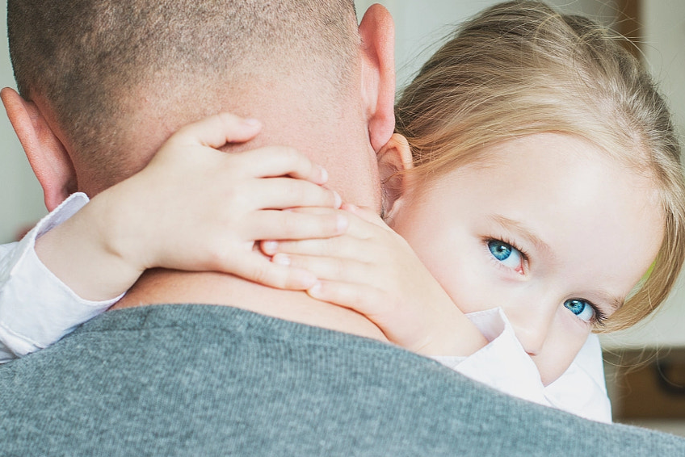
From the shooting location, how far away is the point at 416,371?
55 cm

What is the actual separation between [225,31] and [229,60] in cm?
2

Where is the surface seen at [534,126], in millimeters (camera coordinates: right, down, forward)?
(186, -99, 1063)

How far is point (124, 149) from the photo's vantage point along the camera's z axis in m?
0.71

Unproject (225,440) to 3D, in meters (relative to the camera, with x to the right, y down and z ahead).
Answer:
(-0.06, 0.10, 0.53)

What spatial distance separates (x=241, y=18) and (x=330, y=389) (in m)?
0.25

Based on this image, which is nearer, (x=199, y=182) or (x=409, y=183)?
(x=199, y=182)

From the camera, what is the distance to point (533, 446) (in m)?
0.53

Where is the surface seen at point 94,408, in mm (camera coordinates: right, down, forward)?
(-125, 91, 558)

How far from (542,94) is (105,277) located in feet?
1.76

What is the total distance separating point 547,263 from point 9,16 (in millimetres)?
531

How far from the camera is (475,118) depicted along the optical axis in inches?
42.9

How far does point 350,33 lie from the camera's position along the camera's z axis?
74 cm

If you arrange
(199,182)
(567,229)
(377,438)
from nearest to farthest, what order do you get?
1. (377,438)
2. (199,182)
3. (567,229)

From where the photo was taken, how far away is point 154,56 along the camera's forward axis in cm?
68

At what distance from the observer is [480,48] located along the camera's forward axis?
1204mm

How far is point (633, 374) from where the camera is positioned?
2832 millimetres

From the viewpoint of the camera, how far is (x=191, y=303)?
610mm

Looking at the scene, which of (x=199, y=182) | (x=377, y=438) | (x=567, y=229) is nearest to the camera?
(x=377, y=438)

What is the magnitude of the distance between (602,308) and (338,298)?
20.5 inches

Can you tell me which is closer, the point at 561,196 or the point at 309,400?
the point at 309,400

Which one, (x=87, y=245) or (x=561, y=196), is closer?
(x=87, y=245)

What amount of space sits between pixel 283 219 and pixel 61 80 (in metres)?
0.18
